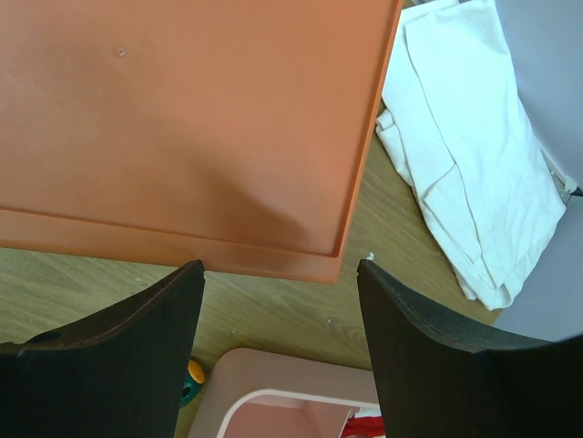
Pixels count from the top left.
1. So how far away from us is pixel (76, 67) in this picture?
13.1cm
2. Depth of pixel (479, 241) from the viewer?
39.4cm
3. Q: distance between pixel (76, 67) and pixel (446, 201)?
33.8cm
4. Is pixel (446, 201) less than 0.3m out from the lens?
no
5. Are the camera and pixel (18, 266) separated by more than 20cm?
yes
